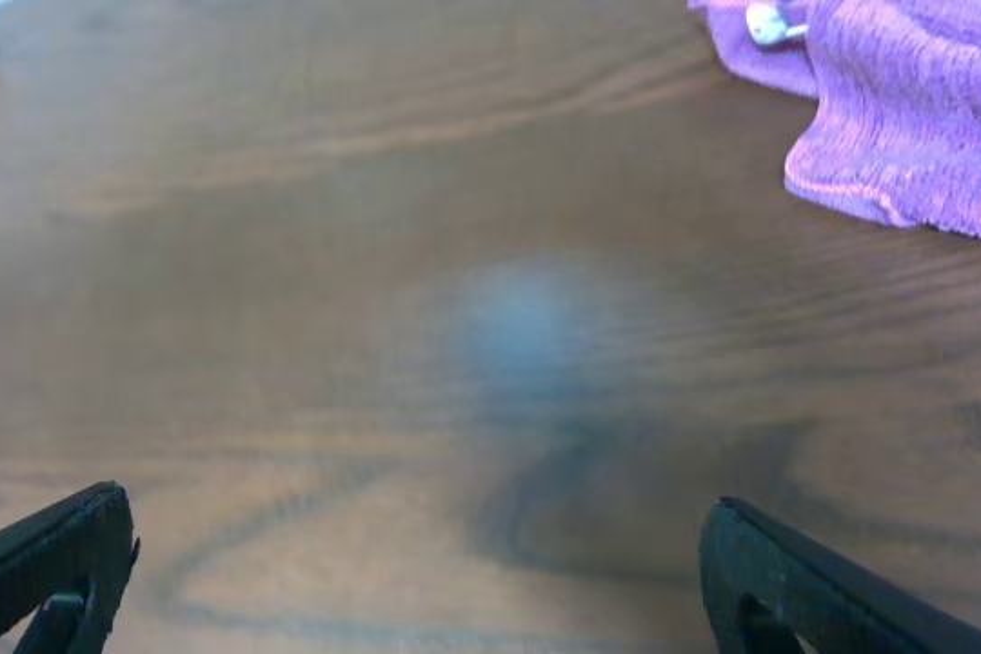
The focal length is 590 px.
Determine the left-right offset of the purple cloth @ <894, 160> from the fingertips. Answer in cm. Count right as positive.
+19.2
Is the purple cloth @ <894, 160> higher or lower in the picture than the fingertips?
Higher
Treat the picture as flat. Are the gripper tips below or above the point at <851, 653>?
Above
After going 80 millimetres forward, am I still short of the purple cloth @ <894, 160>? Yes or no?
Yes
